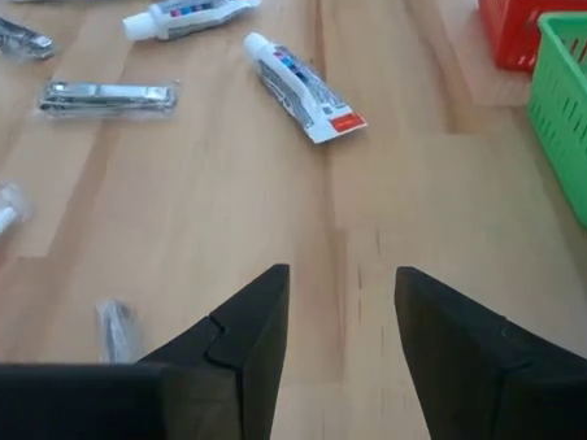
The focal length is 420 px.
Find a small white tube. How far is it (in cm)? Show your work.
Position in the image: (316, 107)
Endpoints: (283, 105), (314, 73)
Size in pixels = sqrt((314 - 283)**2 + (105 - 73)**2) = 45 px
Physical size ~ 2.6 cm
Depth = focal length * physical size / size in pixels = 420 * 2.6 / 45 = 24.3 cm
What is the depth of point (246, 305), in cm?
7.9
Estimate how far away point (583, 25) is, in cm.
22.0
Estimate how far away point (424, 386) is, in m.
0.087
